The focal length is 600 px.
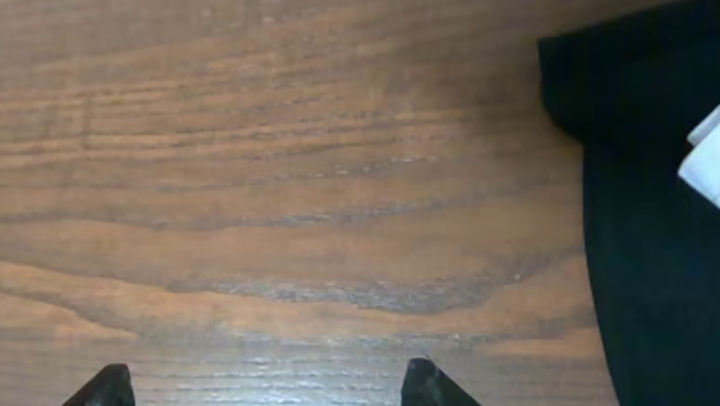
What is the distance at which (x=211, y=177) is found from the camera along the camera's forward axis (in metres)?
0.248

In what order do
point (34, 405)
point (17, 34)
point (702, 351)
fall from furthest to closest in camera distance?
point (17, 34) > point (34, 405) > point (702, 351)

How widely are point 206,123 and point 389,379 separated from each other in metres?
0.127

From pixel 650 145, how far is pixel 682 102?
0.016 meters

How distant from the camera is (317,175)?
0.240m

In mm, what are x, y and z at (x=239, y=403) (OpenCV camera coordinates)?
(-48, 80, 237)

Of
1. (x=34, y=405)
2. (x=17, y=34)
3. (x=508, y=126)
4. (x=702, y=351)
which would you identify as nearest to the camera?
(x=702, y=351)

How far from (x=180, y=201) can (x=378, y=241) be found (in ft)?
0.282

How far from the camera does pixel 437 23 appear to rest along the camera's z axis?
0.238 meters

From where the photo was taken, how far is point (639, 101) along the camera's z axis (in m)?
0.206

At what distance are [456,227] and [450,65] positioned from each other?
0.061 metres

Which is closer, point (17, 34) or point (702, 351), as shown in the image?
point (702, 351)

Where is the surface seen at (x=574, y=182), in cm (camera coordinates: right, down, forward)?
(7.4, -0.7, 22.5)

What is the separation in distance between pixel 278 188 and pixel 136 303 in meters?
0.080

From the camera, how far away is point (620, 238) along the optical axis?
0.711ft

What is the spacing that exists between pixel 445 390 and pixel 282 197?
16.4 cm

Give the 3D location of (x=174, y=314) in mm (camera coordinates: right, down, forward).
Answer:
(-78, 47, 245)

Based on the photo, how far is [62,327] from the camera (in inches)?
9.97

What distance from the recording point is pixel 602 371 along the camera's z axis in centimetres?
21.7

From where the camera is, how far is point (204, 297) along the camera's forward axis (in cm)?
24.4

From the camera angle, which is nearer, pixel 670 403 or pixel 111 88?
pixel 670 403

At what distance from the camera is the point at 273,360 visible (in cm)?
23.6

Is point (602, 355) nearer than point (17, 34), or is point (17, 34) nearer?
point (602, 355)
